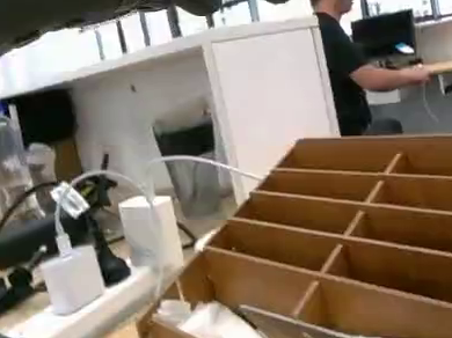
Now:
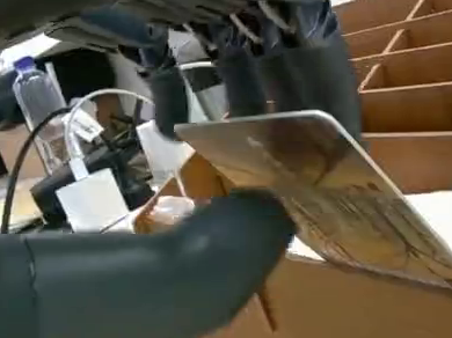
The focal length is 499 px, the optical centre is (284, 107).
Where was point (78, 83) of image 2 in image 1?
[38, 127]
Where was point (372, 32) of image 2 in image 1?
[357, 176]
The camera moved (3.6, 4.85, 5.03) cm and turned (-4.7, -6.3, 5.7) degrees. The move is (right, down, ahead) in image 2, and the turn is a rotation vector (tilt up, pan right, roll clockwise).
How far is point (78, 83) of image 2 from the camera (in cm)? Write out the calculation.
Match in image 1: (38, 127)
Lens distortion: small
With the camera's turn undone = (38, 127) rotated by (4.7, 6.3, -5.7) degrees = (104, 107)
Shift in x = 104 - 78 = 26 px
Pixels from centre = 104 - 284 = -180 px
Depth = (focal length * move right - pixels from centre * move ahead) / shift = (499 * 3.6 - (-180) * 5.03) / 26 = (1796.4 - (-905.4)) / 26 = 2701.8 / 26 = 103.9 cm
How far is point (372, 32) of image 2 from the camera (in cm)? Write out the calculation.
Match in image 1: (357, 176)
Lens distortion: small
With the camera's turn undone = (357, 176) rotated by (4.7, 6.3, -5.7) degrees = (418, 125)
Shift in y = 125 - 32 = 93 px
Pixels from centre = 125 - 107 = 18 px
Depth = (focal length * move down - pixels from centre * move ahead) / shift = (499 * 4.85 - 18 * 5.03) / 93 = (2420.15 - 90.54) / 93 = 2329.61 / 93 = 25.0 cm
